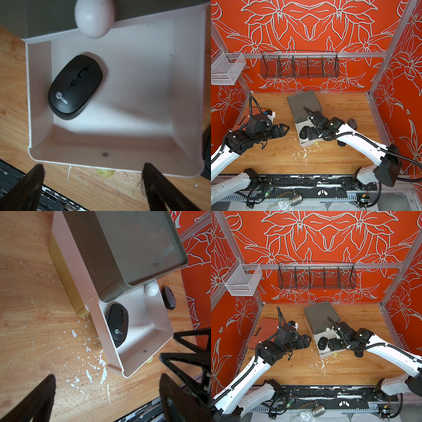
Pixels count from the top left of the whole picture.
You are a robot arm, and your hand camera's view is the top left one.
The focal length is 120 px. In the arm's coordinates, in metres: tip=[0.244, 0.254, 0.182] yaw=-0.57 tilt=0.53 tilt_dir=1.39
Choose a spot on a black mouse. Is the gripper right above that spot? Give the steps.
Black mouse: at (74, 87)
Spot straight below the gripper: (111, 130)
Offset right in the picture ≈ -0.043 m
Offset up in the picture ≈ 0.072 m
Picture right, in the arm's axes = (cos(yaw), sin(yaw)) = (cos(-0.57), sin(-0.57)) = (0.842, -0.540)
Picture up, in the arm's axes = (-sin(yaw), cos(yaw)) = (0.540, 0.842)
Move = offset right × picture right + offset up × picture up = -0.043 × (0.842, -0.540) + 0.072 × (0.540, 0.842) = (0.003, 0.084) m
New position = tip + move = (0.244, 0.254) + (0.003, 0.084) = (0.247, 0.338) m
Length of the move = √(0.003² + 0.084²) = 0.084 m
Lined up (within 0.02 m)? 0.084 ≥ 0.02, so no
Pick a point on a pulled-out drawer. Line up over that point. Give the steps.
Pulled-out drawer: at (198, 91)
Spot straight below the gripper: (111, 130)
Offset right in the picture ≈ 0.100 m
Offset up in the picture ≈ 0.063 m
Picture right, in the arm's axes = (cos(yaw), sin(yaw)) = (cos(-0.57), sin(-0.57)) = (0.842, -0.540)
Picture up, in the arm's axes = (-sin(yaw), cos(yaw)) = (0.540, 0.842)
Move = offset right × picture right + offset up × picture up = 0.100 × (0.842, -0.540) + 0.063 × (0.540, 0.842) = (0.118, -0.001) m
New position = tip + move = (0.244, 0.254) + (0.118, -0.001) = (0.362, 0.253) m
Length of the move = √(0.118² + (-0.001)²) = 0.118 m
Lined up before moving (within 0.02 m)? 0.118 ≥ 0.02, so no
